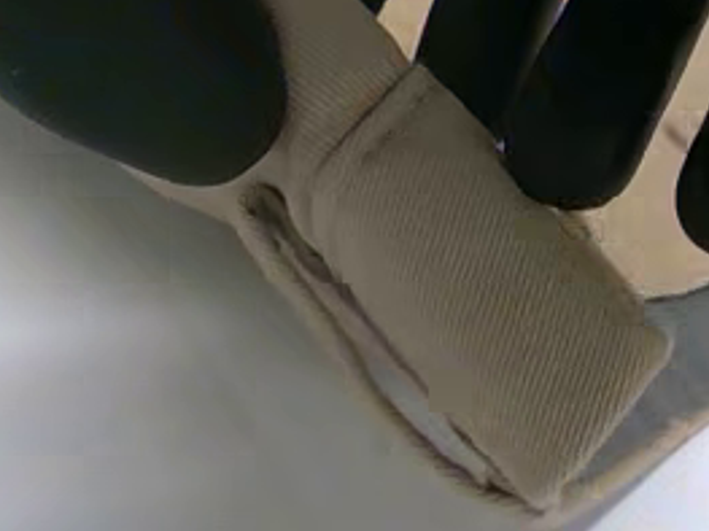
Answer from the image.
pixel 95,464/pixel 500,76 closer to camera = pixel 500,76
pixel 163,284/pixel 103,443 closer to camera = pixel 103,443
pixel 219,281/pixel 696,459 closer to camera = pixel 219,281
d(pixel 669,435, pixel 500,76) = 13.9cm
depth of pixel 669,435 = 25.0cm
